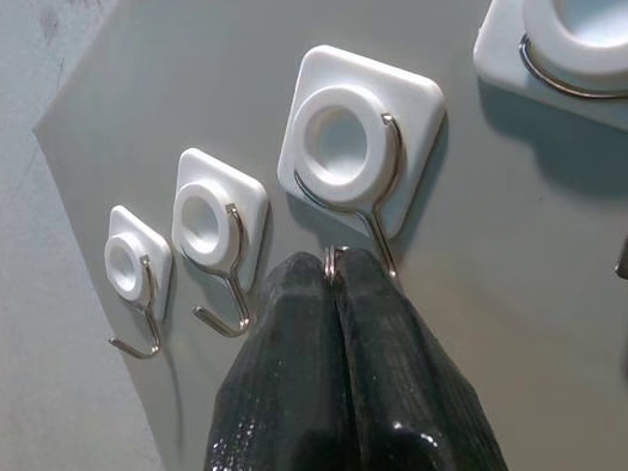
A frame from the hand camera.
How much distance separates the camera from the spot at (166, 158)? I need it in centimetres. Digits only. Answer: 18
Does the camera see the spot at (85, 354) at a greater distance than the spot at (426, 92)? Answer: yes
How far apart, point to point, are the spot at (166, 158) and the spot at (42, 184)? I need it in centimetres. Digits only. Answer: 13
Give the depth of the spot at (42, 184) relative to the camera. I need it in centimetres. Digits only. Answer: 26
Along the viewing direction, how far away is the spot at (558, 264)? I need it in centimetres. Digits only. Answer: 10
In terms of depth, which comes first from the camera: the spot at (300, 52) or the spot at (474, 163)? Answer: spot at (474, 163)
